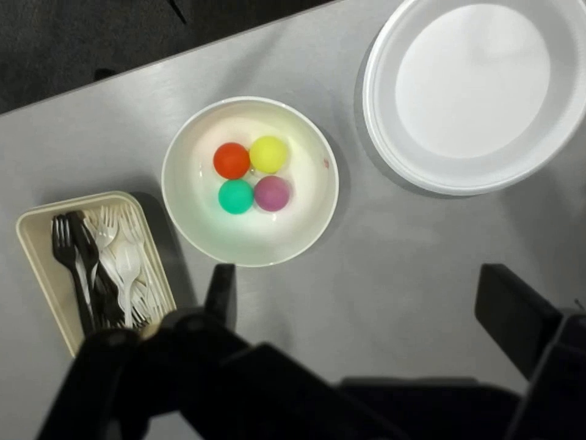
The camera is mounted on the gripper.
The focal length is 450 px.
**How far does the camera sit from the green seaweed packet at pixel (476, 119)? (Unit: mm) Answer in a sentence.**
I can't spot any green seaweed packet.

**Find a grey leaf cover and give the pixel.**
I can't see the grey leaf cover here.

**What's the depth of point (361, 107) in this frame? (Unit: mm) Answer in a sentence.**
It's about 490 millimetres away.

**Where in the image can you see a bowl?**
(267, 241)

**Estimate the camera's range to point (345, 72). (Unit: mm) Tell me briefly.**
Roughly 477 millimetres.

